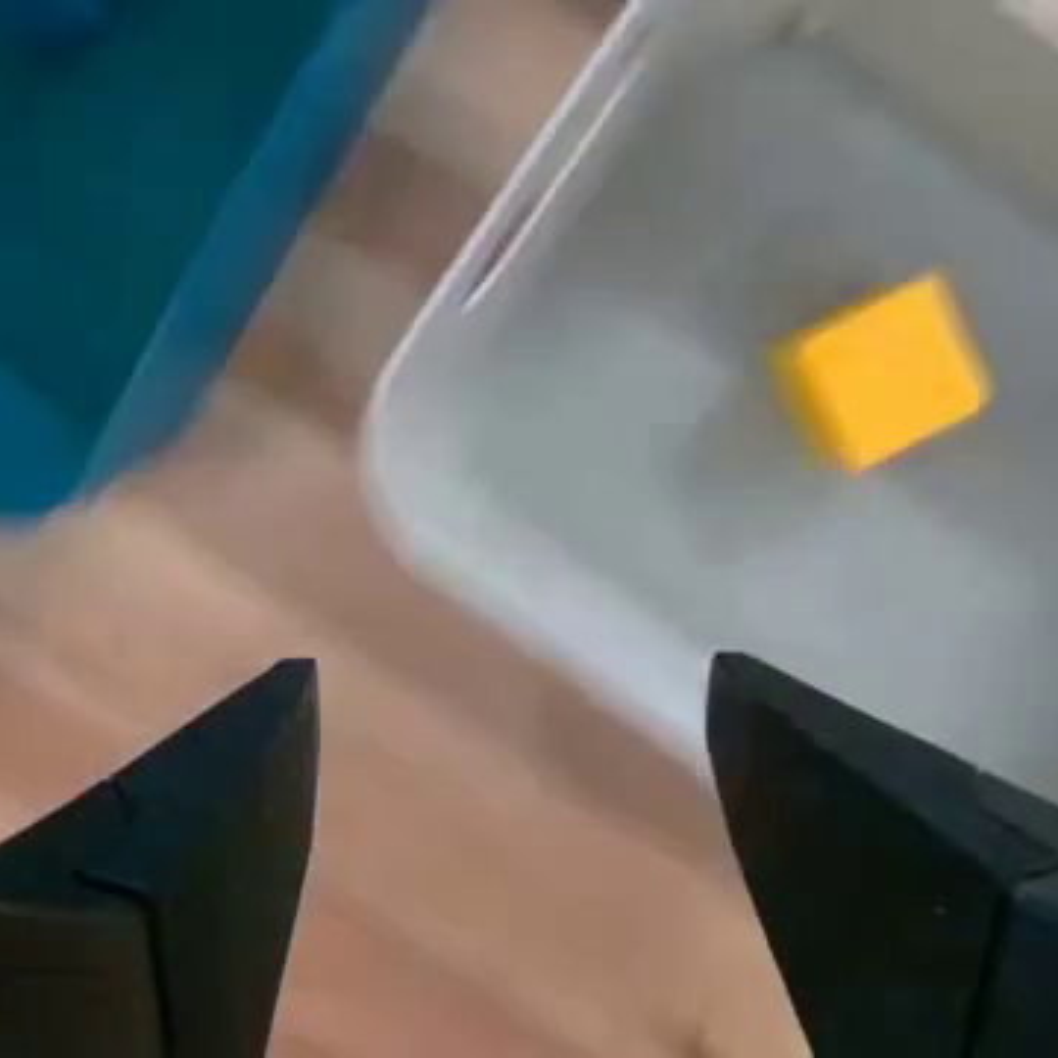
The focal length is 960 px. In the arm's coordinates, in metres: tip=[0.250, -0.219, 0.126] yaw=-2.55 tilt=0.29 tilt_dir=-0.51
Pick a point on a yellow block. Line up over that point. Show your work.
Yellow block: pixel (889, 371)
Where the gripper would land: (534, 608)
Offset right in the image ≈ 0.071 m
Offset up in the image ≈ 0.044 m
Image right, in the arm's axes = (cos(yaw), sin(yaw)) = (cos(-2.55), sin(-2.55)) = (-0.830, -0.558)
Image up, in the arm's axes = (-sin(yaw), cos(yaw)) = (0.558, -0.830)
Move = offset right * image right + offset up * image up = 0.071 * (-0.830, -0.558) + 0.044 * (0.558, -0.830) = (-0.034, -0.076) m
New position = tip + move = (0.250, -0.219) + (-0.034, -0.076) = (0.216, -0.295) m
Length of the move = sqrt((-0.034)^2 + (-0.076)^2) = 0.083 m
Already lined up (within 0.02 m)? 0.083 >= 0.02, so no
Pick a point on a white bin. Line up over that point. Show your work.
White bin: pixel (653, 559)
Where the gripper would land: (534, 608)
Offset right in the image ≈ 0.028 m
Offset up in the image ≈ -0.001 m
Image right, in the arm's axes = (cos(yaw), sin(yaw)) = (cos(-2.55), sin(-2.55)) = (-0.830, -0.558)
Image up, in the arm's axes = (-sin(yaw), cos(yaw)) = (0.558, -0.830)
Move = offset right * image right + offset up * image up = 0.028 * (-0.830, -0.558) + (-0.001) * (0.558, -0.830) = (-0.024, -0.015) m
New position = tip + move = (0.250, -0.219) + (-0.024, -0.015) = (0.226, -0.234) m
Length of the move = sqrt((-0.024)^2 + (-0.015)^2) = 0.028 m
Already lined up (within 0.02 m)? 0.028 >= 0.02, so no
